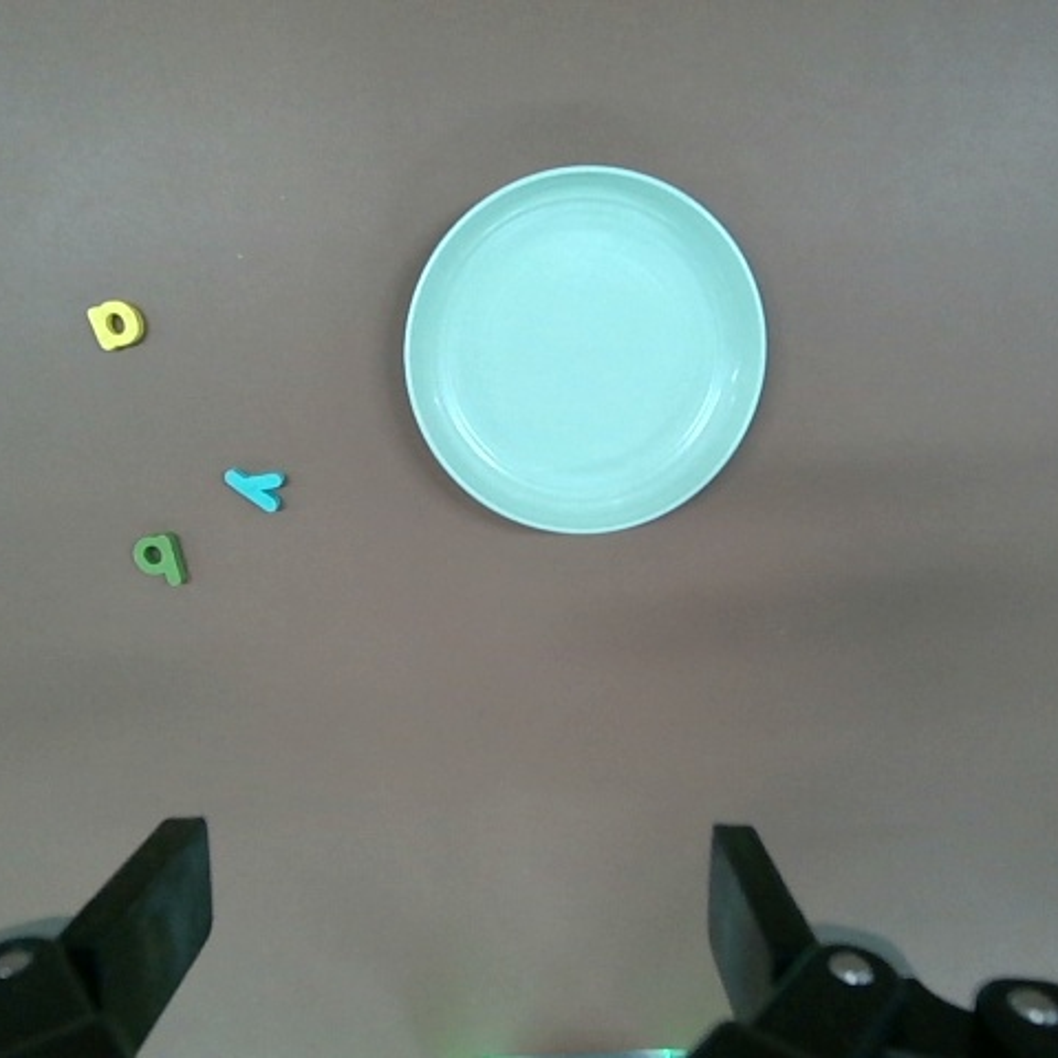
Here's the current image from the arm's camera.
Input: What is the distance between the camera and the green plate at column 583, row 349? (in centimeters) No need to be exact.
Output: 49
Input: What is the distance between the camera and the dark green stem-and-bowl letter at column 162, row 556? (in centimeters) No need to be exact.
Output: 51
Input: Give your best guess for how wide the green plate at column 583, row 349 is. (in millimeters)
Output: 199
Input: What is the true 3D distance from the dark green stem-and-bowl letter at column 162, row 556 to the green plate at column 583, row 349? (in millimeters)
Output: 279
